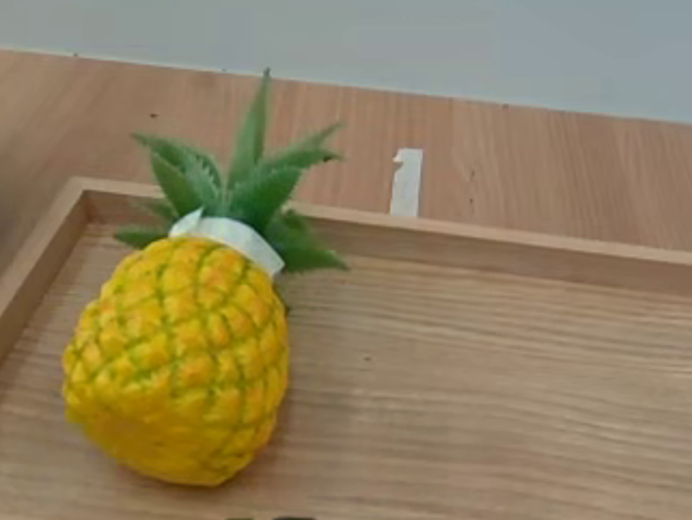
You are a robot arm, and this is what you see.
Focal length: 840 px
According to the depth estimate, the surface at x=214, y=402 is 20.5 cm from the camera.
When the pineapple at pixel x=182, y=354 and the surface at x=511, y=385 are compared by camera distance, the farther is the surface at x=511, y=385.
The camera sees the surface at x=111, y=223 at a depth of 33.1 cm.
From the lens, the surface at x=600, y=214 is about 37.6 cm away.
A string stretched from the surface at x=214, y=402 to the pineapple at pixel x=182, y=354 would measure 1.4 cm.
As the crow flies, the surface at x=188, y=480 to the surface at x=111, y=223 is 14.1 cm.
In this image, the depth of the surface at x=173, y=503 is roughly 23.1 cm.
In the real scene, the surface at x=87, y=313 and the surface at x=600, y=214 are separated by 24.2 cm, point to point.
